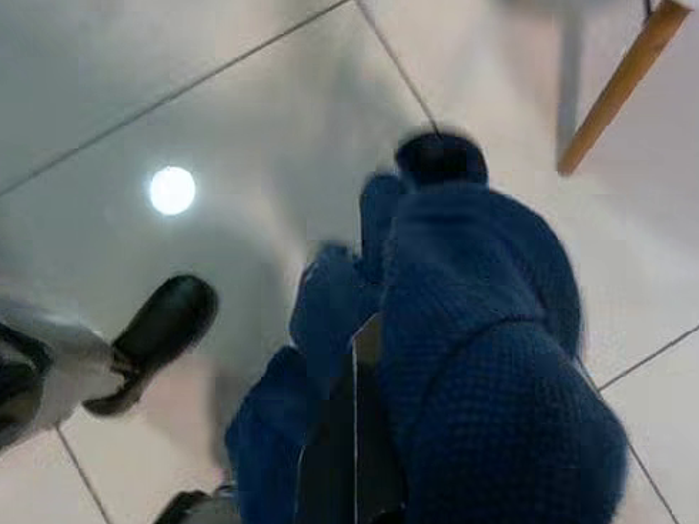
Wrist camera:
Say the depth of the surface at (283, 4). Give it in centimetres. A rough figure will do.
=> about 71cm
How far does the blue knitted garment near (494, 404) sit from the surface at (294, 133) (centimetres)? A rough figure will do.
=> about 66cm
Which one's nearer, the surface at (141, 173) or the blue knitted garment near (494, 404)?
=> the blue knitted garment near (494, 404)
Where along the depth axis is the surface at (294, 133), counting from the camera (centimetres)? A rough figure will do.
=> about 69cm
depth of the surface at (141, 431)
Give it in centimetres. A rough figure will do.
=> about 66cm
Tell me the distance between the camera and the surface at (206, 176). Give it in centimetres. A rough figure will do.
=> about 68cm
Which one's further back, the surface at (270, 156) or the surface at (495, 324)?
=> the surface at (270, 156)
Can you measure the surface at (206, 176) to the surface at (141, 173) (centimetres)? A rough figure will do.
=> about 8cm
